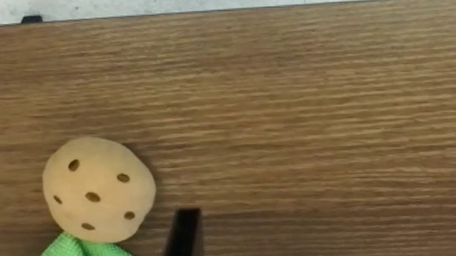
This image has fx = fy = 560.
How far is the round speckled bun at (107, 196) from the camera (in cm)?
28.5
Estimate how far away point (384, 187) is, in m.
0.306
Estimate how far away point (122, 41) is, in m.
0.298
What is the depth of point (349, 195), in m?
0.307
